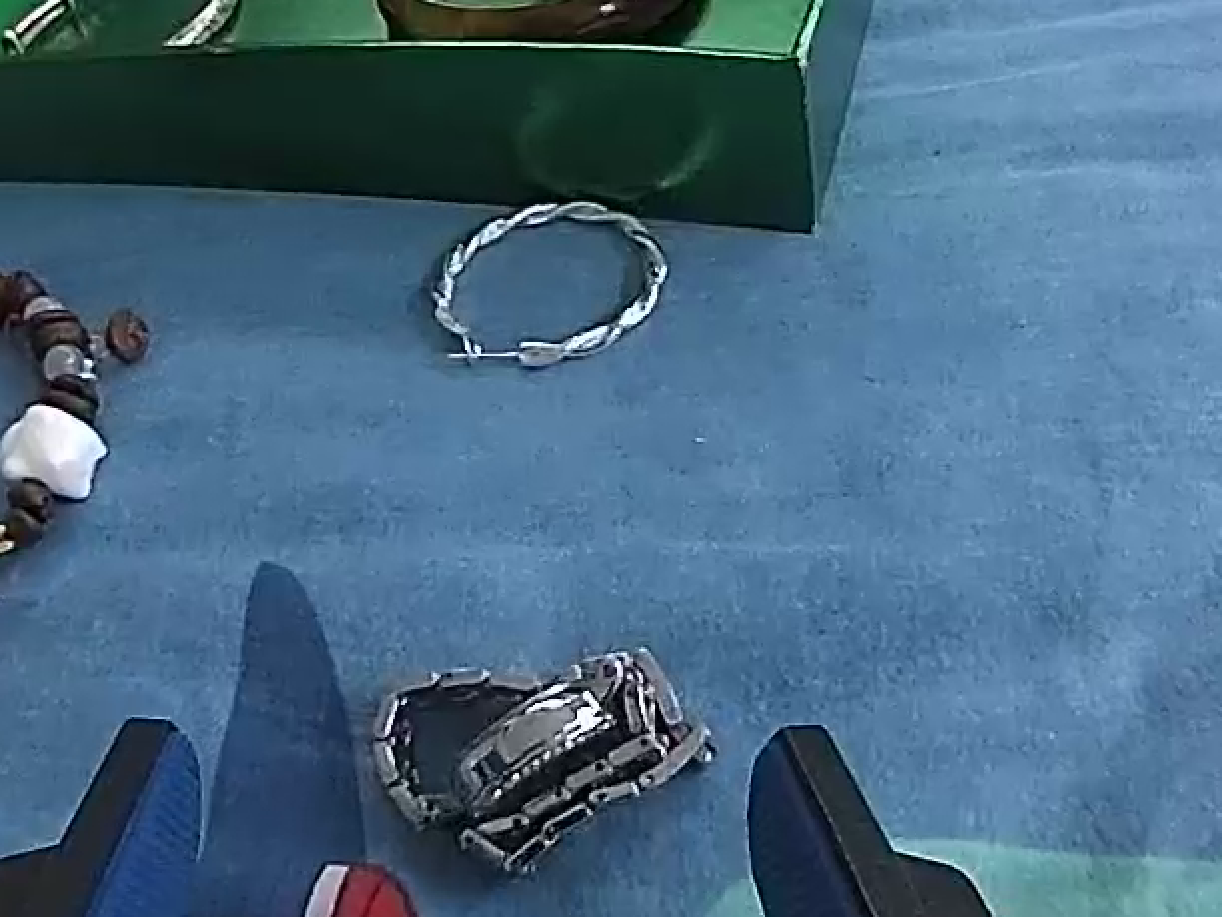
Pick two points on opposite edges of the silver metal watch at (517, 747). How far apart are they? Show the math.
Real size ≈ 3.7 cm
Endpoints: (403, 816), (658, 663)
Size in the image = √((658 − 403)² + (816 − 663)²) = 297 px
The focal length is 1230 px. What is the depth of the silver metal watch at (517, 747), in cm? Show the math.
Depth = focal length × real size / size in the image = 1230 × 3.7 / 297 = 15.3 cm
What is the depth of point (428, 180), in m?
0.227
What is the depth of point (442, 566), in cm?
17.4
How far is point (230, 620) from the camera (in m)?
0.176
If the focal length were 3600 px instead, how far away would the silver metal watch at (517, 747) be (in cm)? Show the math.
Depth = focal length × real size / size in the image = 3600 × 3.7 / 297 = 44.8 cm
